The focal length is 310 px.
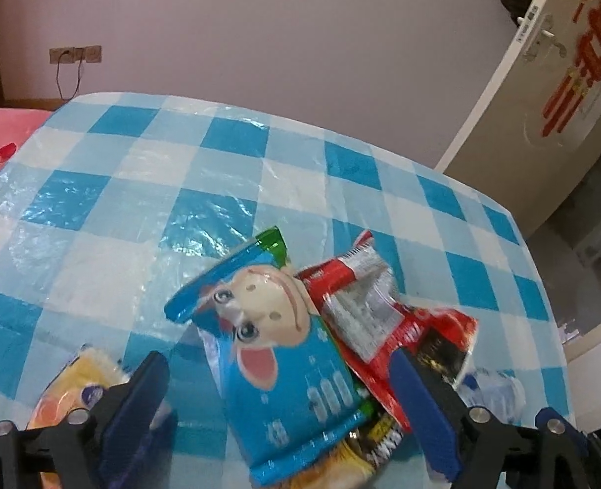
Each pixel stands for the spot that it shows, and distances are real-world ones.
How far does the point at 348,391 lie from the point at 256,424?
1.75 inches

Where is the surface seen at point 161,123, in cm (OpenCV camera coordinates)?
(-12.8, -11.7, 24.8)

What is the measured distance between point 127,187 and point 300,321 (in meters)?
0.156

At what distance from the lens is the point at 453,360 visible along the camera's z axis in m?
0.144

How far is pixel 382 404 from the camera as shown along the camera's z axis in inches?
5.12

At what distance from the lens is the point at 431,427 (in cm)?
7.4

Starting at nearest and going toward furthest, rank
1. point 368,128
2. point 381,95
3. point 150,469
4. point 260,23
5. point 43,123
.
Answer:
1. point 150,469
2. point 43,123
3. point 260,23
4. point 381,95
5. point 368,128

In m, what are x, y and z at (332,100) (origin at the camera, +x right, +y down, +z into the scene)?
(0.144, -0.625, 1.209)

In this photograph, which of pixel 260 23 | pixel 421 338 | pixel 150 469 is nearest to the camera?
pixel 150 469

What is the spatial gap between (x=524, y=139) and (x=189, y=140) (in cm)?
118.9

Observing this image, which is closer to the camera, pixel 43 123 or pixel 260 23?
pixel 43 123

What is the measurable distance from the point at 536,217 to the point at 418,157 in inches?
32.01

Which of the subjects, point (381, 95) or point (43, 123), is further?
point (381, 95)

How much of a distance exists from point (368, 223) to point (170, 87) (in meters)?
1.317

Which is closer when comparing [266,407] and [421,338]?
[266,407]

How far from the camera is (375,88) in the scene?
45.34 inches

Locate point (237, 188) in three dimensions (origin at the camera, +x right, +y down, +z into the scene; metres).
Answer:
(-0.046, -0.042, 0.221)

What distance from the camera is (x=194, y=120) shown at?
0.264m

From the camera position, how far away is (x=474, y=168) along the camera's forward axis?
38.08 inches

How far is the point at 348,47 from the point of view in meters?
1.022

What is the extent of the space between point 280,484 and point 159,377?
67 millimetres

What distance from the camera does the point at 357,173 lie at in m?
0.285

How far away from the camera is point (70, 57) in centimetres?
94.3
